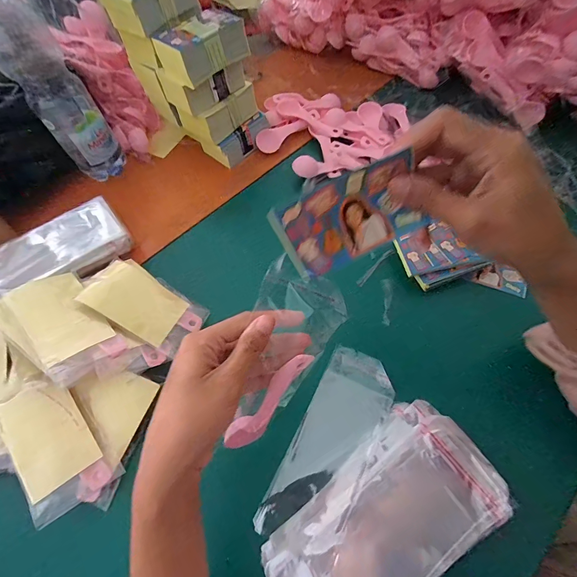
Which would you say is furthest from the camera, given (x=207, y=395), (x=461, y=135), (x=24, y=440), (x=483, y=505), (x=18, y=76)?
(x=18, y=76)

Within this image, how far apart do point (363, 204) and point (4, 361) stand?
0.37 meters

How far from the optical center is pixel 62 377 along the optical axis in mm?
294

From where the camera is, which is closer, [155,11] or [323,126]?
[155,11]

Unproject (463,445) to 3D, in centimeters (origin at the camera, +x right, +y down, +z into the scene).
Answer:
(15.0, 13.4, 28.4)

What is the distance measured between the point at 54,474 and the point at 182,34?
467 millimetres

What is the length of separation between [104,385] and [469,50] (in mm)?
644

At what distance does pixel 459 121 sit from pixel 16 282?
455mm

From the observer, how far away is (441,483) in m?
0.28

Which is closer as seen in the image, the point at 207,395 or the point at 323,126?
the point at 207,395

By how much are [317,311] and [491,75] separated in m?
0.49

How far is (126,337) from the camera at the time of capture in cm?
33.0

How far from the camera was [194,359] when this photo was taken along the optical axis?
0.21m

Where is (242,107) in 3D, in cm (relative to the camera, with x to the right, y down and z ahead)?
(-6.5, -25.3, 46.5)

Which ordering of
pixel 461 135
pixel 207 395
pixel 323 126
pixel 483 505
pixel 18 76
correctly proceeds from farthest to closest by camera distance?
1. pixel 323 126
2. pixel 18 76
3. pixel 483 505
4. pixel 207 395
5. pixel 461 135

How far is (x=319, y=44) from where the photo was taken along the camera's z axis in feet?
2.02

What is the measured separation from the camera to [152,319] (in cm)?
34.5

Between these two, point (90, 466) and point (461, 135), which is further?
point (90, 466)

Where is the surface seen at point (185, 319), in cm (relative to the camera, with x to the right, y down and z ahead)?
(-11.3, 3.4, 36.4)

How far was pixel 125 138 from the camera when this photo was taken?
0.49 meters

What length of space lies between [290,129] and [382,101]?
0.620 feet

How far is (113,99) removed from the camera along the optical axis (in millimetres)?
486

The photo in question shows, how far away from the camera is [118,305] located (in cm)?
33.2
